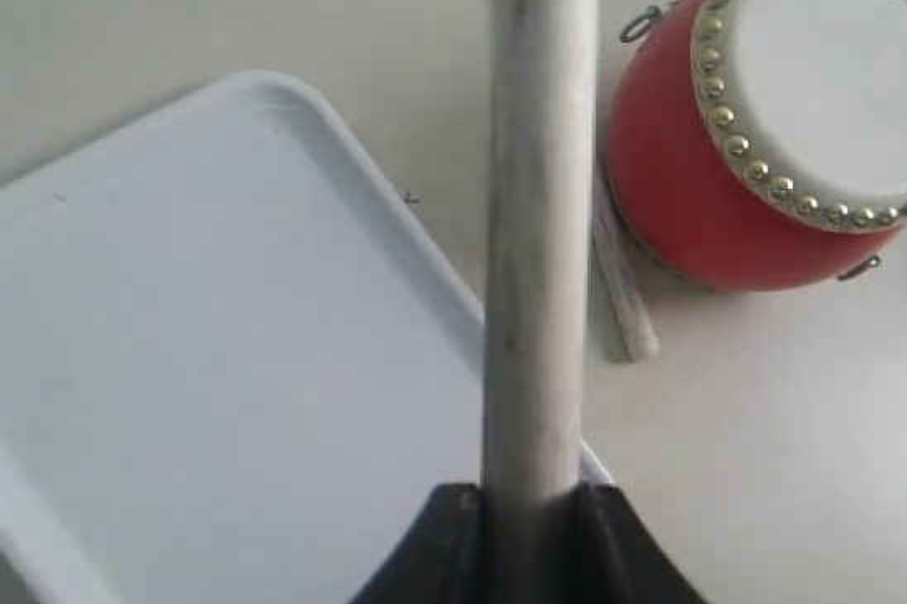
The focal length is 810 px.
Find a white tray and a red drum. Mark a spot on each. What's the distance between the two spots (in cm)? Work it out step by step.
White tray: at (240, 356), depth ≈ 32.9 cm
Red drum: at (785, 116), depth ≈ 30.0 cm
Offset across the image ≈ 22.8 cm
Depth offset = 32.9 - 30.0 = 2.9 cm
Total distance = sqrt(offset across the image^2 + depth offset^2) = sqrt(22.8^2 + 2.9^2) = 23.0 cm
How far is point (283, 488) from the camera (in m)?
0.322
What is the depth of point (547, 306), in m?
0.107
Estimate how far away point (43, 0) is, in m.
0.338
